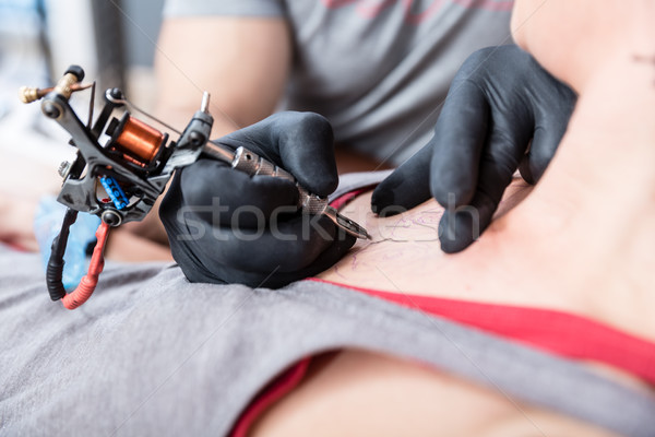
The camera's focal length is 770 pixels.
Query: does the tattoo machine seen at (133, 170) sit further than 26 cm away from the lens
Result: Yes
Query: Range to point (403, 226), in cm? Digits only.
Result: 53.4
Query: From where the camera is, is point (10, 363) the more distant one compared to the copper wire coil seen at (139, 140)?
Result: Yes
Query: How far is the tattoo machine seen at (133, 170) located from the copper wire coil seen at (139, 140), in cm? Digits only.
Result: 1.9
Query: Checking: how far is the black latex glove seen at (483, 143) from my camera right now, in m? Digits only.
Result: 0.470
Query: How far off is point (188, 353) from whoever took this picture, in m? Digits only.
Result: 0.437
